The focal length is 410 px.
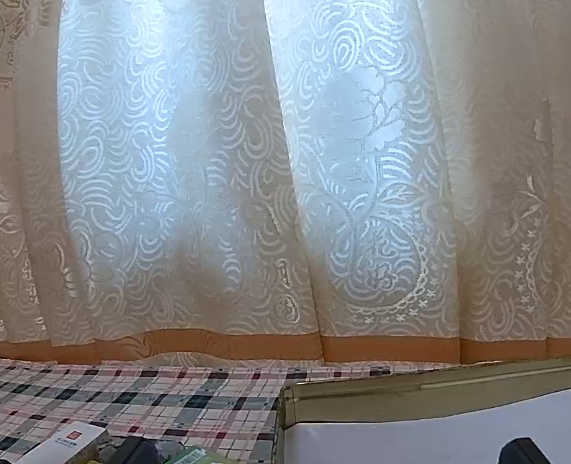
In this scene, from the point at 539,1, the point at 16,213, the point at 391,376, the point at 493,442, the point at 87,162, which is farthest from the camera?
the point at 16,213

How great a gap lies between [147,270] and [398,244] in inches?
11.23

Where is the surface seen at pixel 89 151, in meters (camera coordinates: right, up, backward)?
(-0.219, 0.099, -0.420)

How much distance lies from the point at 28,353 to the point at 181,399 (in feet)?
0.987

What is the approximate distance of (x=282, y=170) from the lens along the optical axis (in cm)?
39.0

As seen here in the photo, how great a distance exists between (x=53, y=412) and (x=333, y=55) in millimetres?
446

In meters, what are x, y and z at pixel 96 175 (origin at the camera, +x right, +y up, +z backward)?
(-0.211, 0.071, -0.426)

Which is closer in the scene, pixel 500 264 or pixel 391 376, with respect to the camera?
pixel 391 376

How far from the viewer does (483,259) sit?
0.377m

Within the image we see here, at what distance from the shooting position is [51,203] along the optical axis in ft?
1.418

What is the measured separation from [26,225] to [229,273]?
278mm

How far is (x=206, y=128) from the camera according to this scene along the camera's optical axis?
1.326ft

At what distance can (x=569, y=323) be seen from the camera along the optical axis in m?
0.357

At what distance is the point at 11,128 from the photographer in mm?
433

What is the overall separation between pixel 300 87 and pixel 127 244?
0.254 m

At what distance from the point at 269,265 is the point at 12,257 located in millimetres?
365

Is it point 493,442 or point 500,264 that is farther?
point 500,264

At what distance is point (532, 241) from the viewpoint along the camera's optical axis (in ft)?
1.168

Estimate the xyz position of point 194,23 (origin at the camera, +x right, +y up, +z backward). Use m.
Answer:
(-0.101, 0.230, -0.396)

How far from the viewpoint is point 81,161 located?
418 mm

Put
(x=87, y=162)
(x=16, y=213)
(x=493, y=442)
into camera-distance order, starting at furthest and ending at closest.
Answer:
1. (x=16, y=213)
2. (x=87, y=162)
3. (x=493, y=442)

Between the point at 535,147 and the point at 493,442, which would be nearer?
the point at 493,442

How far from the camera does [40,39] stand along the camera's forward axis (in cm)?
40.5
